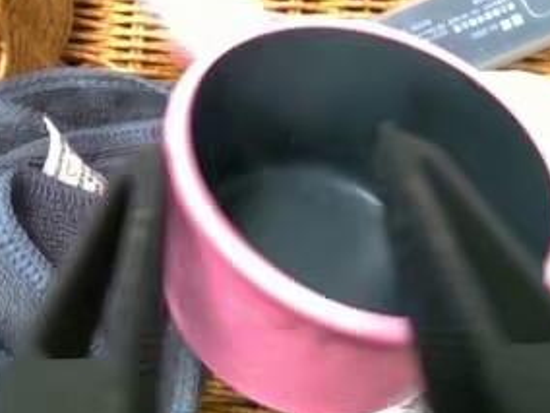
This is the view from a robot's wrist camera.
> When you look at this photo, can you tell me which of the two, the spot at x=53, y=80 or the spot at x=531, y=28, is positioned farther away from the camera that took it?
In this photo, of the spot at x=53, y=80 and the spot at x=531, y=28, the more distant one is the spot at x=531, y=28.
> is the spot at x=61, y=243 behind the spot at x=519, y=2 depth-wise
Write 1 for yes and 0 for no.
0
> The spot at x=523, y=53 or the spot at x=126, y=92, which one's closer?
When the spot at x=126, y=92 and the spot at x=523, y=53 are compared by distance to the camera, the closer is the spot at x=126, y=92.
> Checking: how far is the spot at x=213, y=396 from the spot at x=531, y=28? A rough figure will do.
The distance from the spot at x=213, y=396 to the spot at x=531, y=28 is 173 mm.
